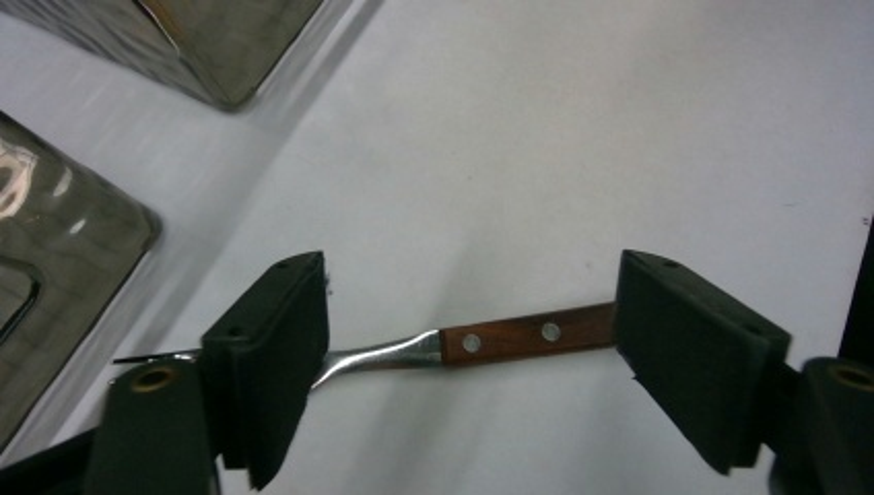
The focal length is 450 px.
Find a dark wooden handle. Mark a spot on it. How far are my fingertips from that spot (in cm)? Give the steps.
Where the fingertips would meet: at (477, 273), depth ≈ 11.2 cm
Dark wooden handle: at (569, 331), depth ≈ 14.8 cm
Forward = object depth - fingertip depth = 14.8 - 11.2 = 3.6 cm
Right of the fingertips ≈ 3.4 cm
Down from the fingertips ≈ 2.1 cm
Total distance = √(forward² + right² + down²) = √(3.6² + 3.4² + 2.1²) = 5.4 cm
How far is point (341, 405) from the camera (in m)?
0.15
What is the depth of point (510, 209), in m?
0.17
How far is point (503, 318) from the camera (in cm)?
15.9
